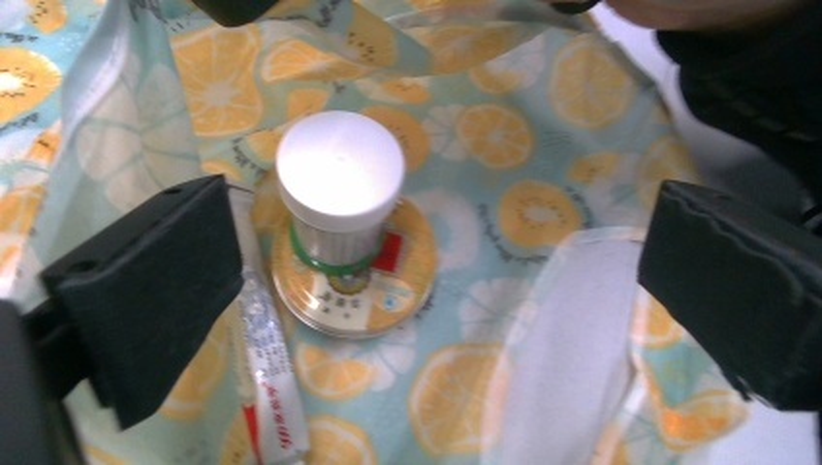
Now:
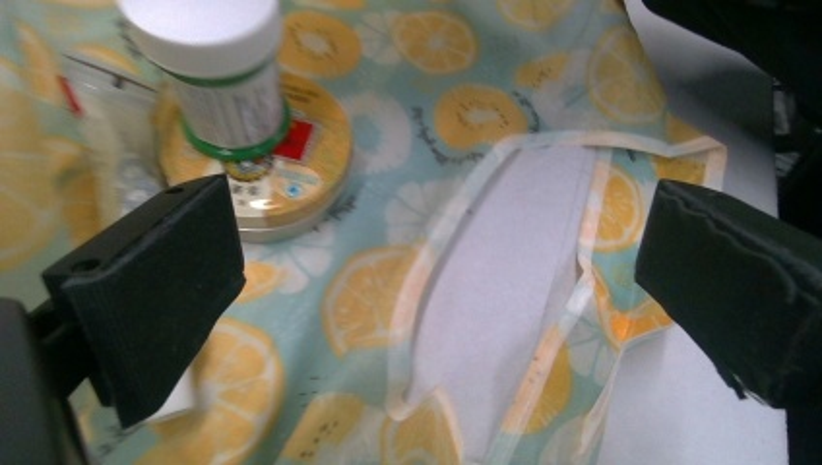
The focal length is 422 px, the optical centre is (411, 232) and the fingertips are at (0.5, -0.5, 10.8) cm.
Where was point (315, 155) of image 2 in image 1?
[405, 268]
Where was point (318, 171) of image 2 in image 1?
[410, 283]
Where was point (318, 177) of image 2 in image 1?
[410, 289]
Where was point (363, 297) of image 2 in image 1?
[443, 393]
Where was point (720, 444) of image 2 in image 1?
out of view
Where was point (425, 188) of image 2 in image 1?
[493, 285]
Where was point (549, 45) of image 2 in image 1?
[600, 144]
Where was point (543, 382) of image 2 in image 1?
out of view
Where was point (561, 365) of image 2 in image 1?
[619, 460]
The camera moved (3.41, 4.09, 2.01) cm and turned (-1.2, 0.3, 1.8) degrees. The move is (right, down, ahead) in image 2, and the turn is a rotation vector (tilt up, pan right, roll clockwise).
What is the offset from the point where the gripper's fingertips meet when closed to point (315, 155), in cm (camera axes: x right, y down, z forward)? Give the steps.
In image 1: (405, 268)
Lens distortion: small
Without the rotation = (405, 268) rotated by (1.2, -0.3, -1.8) degrees = (404, 259)
Disparity in y = 259 − 155 = 104 px
Pixels from centre = 259 − 232 = 27 px
Depth = (focal length × move down − pixels from centre × move ahead) ÷ disparity = (422 × 4.09 − 27 × 2.01) ÷ 104 = (1725.98 − 54.27) ÷ 104 = 1671.71 ÷ 104 = 16.1 cm
Right of the camera = (x − centre x) × depth ÷ focal length = (315 − 411) × 16.1 ÷ 422 = -3.7 cm
Down from the camera = (y − centre y) × depth ÷ focal length = (155 − 232) × 16.1 ÷ 422 = -2.9 cm
From the fingertips = (right, down, depth) − fingertips = (-3.7, -2.9, 16.1) − (0.5, -0.5, 10.8) = (-4.2, -2.4, 5.3) cm
Between the fingers? no
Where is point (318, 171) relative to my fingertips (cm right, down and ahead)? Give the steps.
In image 1: (410, 283)
Lens distortion: small
Without the rotation = (410, 283) rotated by (1.2, -0.3, -1.8) degrees = (409, 274)
Disparity in y = 274 − 171 = 103 px
Pixels from centre = 274 − 232 = 42 px
Depth = (focal length × move down − pixels from centre × move ahead) ÷ disparity = (422 × 4.09 − 42 × 2.01) ÷ 103 = (1725.98 − 84.42) ÷ 103 = 1641.56 ÷ 103 = 15.9 cm
Right of the camera = (x − centre x) × depth ÷ focal length = (318 − 411) × 15.9 ÷ 422 = -3.5 cm
Down from the camera = (y − centre y) × depth ÷ focal length = (171 − 232) × 15.9 ÷ 422 = -2.3 cm
From the fingertips = (right, down, depth) − fingertips = (-3.5, -2.3, 15.9) − (0.5, -0.5, 10.8) = (-4.0, -1.8, 5.1) cm
Between the fingers? no
